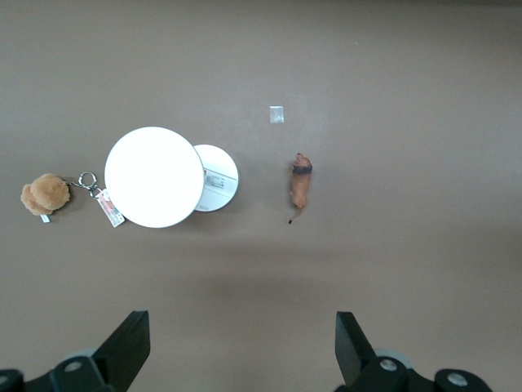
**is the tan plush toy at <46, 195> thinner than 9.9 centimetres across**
yes

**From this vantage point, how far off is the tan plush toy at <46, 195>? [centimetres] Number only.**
54.9

